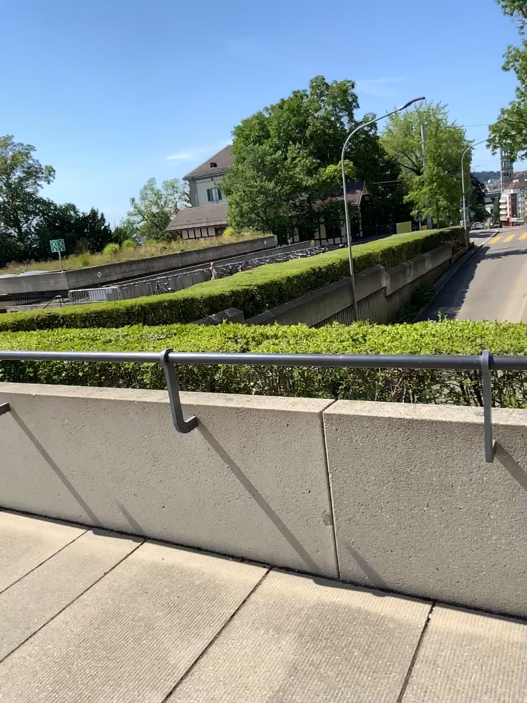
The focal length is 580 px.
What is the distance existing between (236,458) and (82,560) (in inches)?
38.7

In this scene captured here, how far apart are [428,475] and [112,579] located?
1539 millimetres

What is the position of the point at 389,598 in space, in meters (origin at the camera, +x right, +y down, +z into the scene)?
(0.53, 1.05, 2.41)

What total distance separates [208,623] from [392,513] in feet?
2.84

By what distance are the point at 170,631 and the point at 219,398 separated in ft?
3.22

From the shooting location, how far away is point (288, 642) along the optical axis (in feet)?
7.25

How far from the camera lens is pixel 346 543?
2523 mm

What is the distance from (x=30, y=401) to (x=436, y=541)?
2.32 m

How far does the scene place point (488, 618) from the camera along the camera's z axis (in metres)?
2.22

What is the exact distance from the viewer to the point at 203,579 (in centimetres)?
266

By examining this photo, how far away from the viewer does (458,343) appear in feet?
10.0

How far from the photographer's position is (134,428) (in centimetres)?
294

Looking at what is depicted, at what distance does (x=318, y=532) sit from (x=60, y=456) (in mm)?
1553

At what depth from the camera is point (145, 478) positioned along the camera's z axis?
300 cm

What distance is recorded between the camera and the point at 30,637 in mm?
2387

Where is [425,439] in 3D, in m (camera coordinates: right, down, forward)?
(0.62, 0.37, 2.24)

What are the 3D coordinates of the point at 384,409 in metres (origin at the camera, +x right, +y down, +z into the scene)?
(0.48, 0.26, 2.29)

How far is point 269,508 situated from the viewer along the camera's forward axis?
2.67 meters
